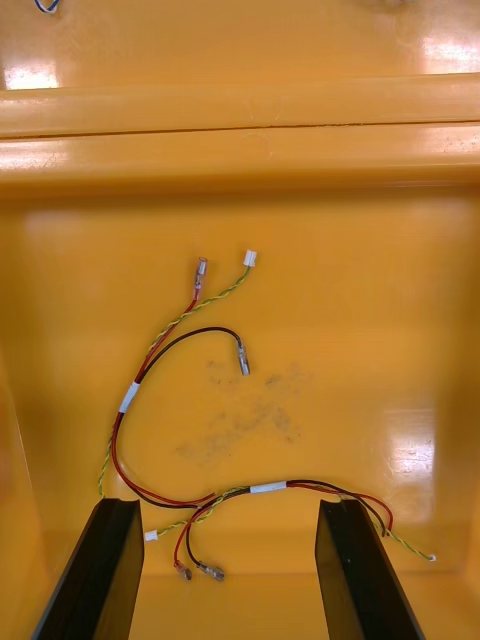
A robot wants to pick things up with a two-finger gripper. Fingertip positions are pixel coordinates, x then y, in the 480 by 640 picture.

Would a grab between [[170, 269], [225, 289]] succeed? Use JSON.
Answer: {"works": true}

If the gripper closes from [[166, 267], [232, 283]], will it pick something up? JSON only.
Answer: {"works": true}

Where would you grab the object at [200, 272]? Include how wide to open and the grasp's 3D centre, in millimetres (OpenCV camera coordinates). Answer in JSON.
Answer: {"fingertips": [[175, 270], [221, 284]], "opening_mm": 27, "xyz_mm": [-18, -23, 218]}

